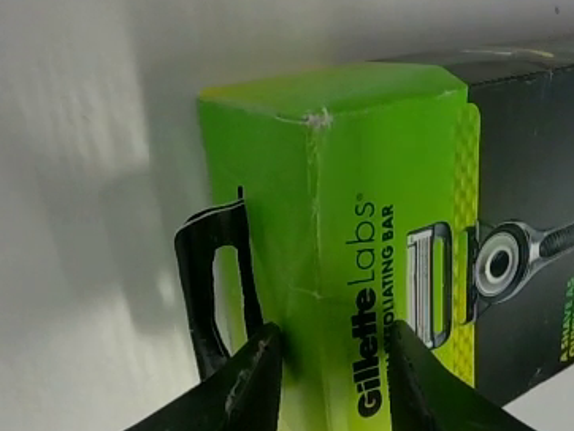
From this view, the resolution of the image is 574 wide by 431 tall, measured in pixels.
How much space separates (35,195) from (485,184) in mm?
106

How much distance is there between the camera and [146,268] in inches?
6.52

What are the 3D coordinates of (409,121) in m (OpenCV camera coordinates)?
(0.026, -0.020, 0.131)

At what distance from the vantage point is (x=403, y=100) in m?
0.129

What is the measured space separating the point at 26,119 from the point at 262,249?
0.059 metres

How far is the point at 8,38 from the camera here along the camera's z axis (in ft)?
0.452

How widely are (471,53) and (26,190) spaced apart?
0.136 m

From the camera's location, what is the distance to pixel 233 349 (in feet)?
0.566

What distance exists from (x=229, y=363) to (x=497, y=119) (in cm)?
8.5

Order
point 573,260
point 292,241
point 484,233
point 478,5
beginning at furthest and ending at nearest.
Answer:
point 478,5 > point 573,260 > point 484,233 > point 292,241

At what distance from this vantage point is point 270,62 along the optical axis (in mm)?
171

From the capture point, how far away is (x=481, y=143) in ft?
0.476

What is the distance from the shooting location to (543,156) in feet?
0.522

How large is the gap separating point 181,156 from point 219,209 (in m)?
0.025

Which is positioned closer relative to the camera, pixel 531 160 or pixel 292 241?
pixel 292 241

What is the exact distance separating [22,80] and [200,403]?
8.6 cm

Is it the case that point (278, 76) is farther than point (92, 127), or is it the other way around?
point (278, 76)

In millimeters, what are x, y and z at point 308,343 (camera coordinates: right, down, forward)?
(5, 28, 137)

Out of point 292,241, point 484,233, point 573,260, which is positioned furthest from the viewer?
point 573,260

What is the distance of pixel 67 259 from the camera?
0.154 metres

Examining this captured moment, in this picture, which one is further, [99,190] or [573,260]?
[573,260]

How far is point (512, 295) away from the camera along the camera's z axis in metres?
0.166

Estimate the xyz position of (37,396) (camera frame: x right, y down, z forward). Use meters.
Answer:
(-0.063, 0.046, 0.158)
